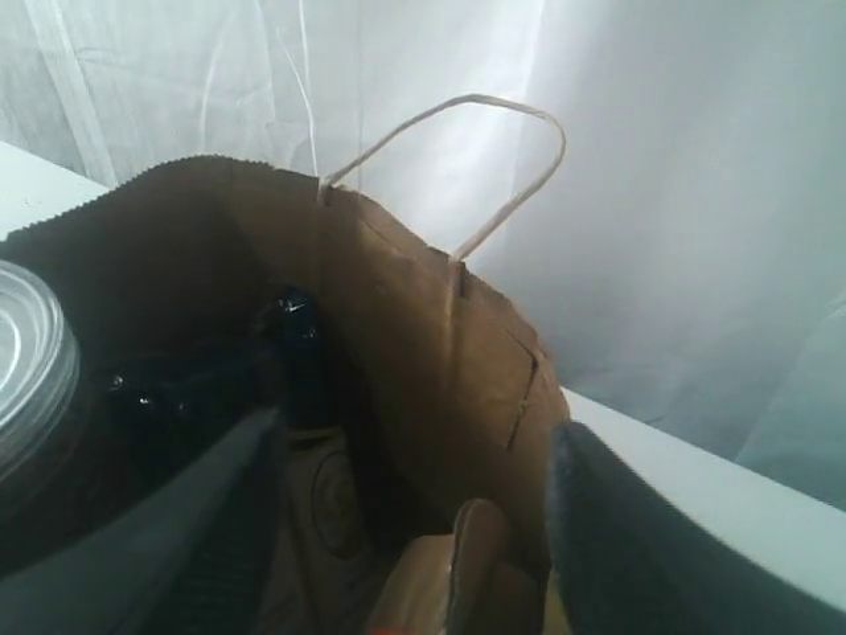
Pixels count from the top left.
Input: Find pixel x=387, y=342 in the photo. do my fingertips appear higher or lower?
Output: lower
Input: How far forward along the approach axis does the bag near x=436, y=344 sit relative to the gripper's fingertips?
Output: 11.6 centimeters
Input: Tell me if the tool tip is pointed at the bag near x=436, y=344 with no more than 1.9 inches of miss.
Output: yes
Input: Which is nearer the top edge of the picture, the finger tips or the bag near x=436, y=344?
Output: the bag near x=436, y=344
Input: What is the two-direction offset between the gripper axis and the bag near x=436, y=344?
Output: 0.7 centimeters to the right / 3.0 centimeters down
